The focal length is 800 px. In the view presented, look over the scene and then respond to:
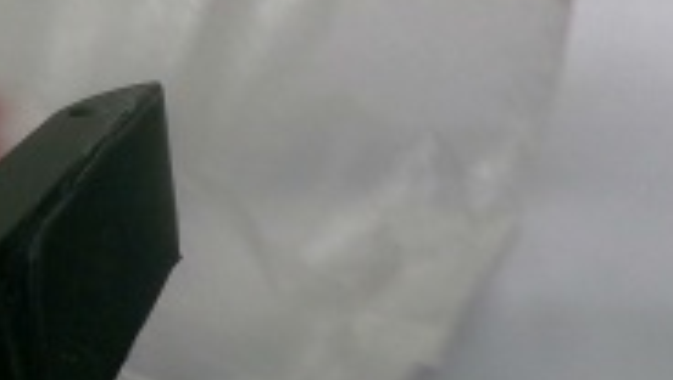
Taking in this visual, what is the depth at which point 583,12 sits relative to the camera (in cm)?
30.1

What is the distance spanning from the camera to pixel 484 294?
0.709 ft

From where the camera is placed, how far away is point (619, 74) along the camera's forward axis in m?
0.268

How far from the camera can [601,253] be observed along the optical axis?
0.215 metres

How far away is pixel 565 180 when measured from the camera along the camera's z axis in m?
0.239

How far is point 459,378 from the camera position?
0.200m

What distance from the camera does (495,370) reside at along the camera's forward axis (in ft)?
0.651

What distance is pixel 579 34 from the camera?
0.954 ft

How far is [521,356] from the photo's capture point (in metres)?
0.199
